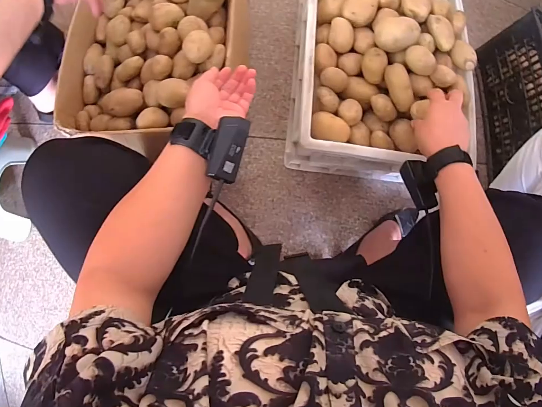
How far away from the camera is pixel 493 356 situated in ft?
0.801

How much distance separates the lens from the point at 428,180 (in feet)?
1.334

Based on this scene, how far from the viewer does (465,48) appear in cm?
50.1

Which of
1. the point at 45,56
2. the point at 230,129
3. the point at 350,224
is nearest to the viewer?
the point at 230,129

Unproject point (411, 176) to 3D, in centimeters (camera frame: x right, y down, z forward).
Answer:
(18.7, -3.5, 43.5)

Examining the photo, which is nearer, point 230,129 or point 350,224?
point 230,129

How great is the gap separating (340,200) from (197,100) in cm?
47.0

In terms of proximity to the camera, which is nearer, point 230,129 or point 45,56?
point 230,129

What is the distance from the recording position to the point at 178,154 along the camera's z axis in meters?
0.371

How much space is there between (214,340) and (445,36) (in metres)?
0.595

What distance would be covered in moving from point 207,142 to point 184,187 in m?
0.057

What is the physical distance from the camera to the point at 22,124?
0.738 meters

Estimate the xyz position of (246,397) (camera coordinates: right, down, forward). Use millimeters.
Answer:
(-15, 120, 190)

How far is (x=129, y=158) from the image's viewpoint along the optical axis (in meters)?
0.410

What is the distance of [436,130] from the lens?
1.340 feet

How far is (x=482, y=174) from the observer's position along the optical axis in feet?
2.754

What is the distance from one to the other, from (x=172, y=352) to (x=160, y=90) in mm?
465

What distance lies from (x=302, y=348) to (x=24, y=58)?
0.675 meters

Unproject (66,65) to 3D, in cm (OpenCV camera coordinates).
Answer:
(-41.2, -27.0, 56.9)

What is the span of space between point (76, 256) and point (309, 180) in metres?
0.528

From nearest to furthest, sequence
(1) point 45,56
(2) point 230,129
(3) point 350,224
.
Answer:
(2) point 230,129 → (1) point 45,56 → (3) point 350,224

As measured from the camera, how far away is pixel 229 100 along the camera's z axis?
0.479 meters
